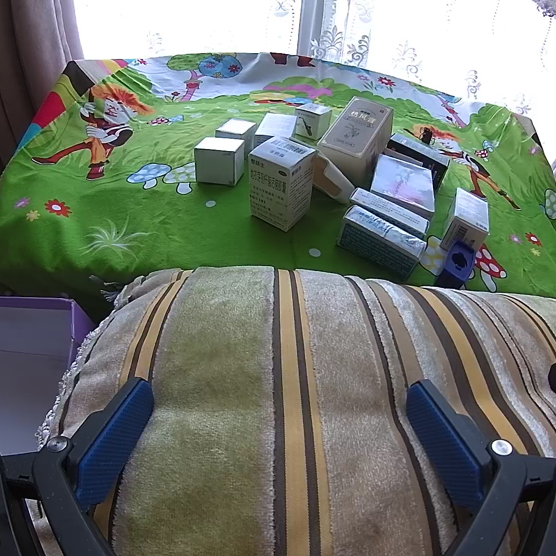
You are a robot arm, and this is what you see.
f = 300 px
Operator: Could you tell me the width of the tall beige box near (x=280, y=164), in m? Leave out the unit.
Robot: 0.053
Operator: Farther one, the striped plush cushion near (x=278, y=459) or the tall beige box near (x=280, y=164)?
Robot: tall beige box
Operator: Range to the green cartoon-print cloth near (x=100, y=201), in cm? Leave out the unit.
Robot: 27.8
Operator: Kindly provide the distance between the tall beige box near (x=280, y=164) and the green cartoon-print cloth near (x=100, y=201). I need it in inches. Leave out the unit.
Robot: 8.1
